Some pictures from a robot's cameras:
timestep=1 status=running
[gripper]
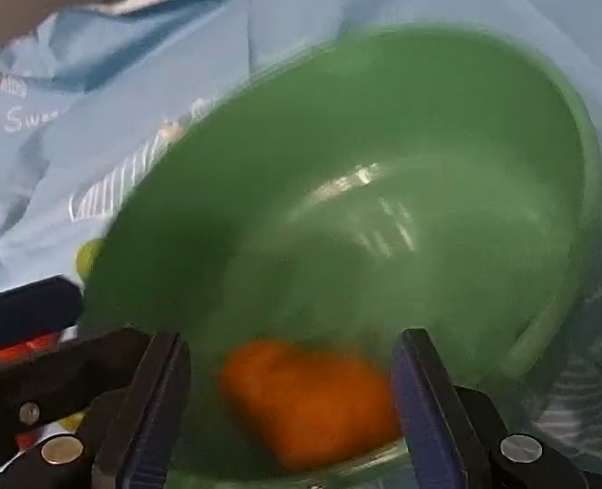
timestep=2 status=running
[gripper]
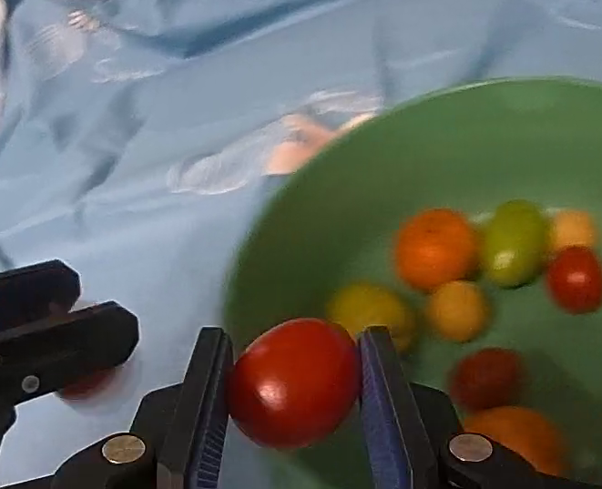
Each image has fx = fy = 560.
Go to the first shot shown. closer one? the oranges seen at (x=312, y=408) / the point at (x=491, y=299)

Should be the oranges seen at (x=312, y=408).

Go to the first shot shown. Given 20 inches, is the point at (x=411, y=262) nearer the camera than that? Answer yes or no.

Yes

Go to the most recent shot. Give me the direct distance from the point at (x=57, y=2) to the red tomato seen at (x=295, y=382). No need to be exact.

~26 inches

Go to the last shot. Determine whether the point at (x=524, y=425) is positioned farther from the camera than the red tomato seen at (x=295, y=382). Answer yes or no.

Yes

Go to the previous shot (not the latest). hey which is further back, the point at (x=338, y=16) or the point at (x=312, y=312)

Farther: the point at (x=338, y=16)

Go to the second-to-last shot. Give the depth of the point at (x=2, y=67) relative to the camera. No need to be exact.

22 inches.

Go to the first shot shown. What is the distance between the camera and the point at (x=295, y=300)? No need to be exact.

About 11 inches from the camera.

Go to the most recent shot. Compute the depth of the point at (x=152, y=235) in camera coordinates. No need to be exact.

The depth is 15 inches.

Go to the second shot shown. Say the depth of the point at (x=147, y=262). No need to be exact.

I'd estimate 15 inches.

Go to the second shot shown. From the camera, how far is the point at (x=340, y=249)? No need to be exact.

Approximately 11 inches.

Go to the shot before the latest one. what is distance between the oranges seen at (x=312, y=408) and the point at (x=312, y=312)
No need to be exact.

About 3 inches.

